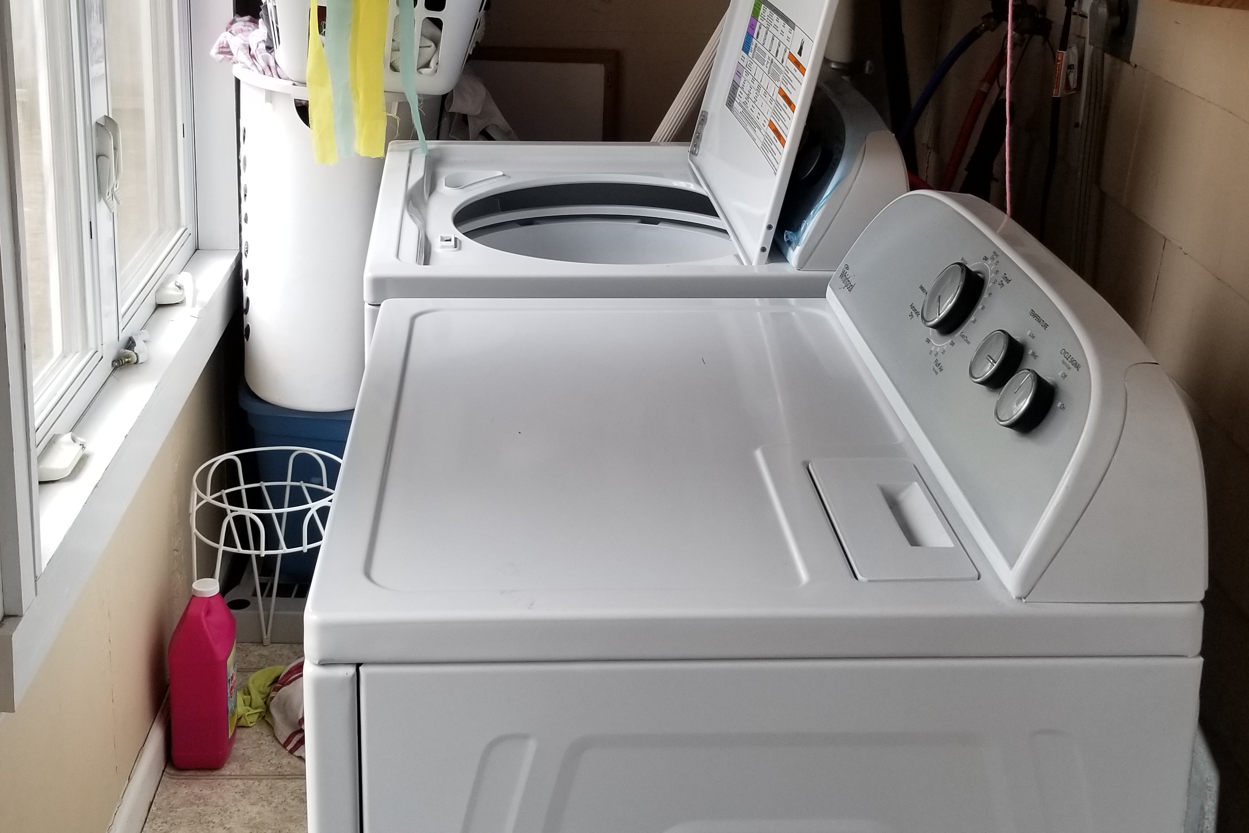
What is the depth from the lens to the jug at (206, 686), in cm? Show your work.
Edges: (205, 580), (196, 769)
Physical size parallel to the image plane ≈ 29.8 cm
Size in pixels = √((205 − 196)² + (769 − 580)²) = 189 px
Focal length ≈ 1580 px
Depth = focal length × physical size / size in pixels = 1580 × 29.8 / 189 = 249.1 cm
